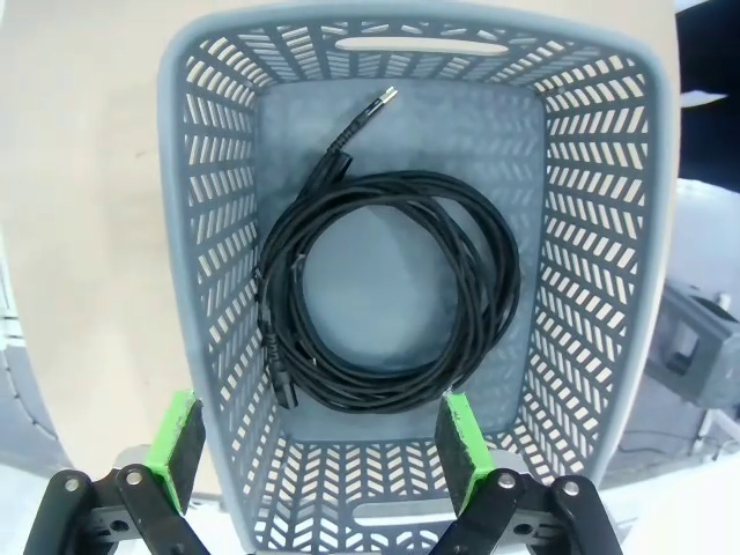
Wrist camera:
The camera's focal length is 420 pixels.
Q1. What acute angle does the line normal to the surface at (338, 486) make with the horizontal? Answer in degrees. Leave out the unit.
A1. 3

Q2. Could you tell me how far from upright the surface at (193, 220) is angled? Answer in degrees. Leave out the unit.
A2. 2

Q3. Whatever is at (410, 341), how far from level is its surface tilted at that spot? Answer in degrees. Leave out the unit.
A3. 1

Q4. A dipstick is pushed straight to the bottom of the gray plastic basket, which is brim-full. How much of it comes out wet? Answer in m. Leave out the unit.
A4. 0.123

